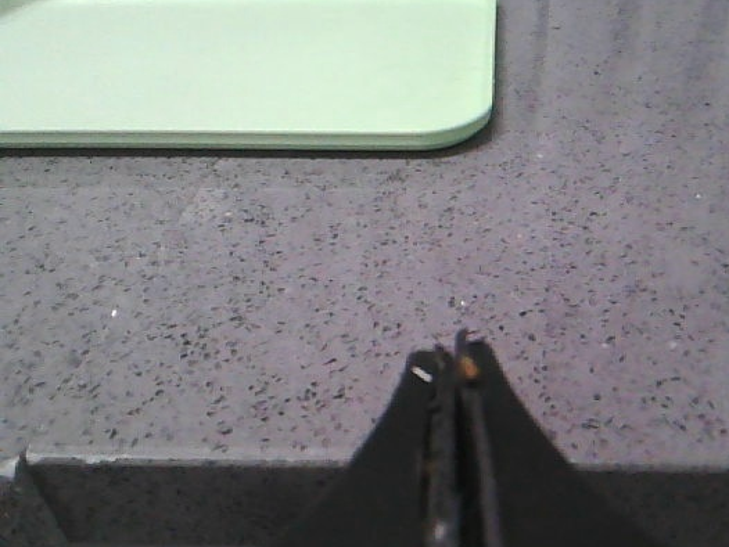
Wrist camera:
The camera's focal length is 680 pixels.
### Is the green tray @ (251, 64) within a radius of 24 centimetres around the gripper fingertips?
no

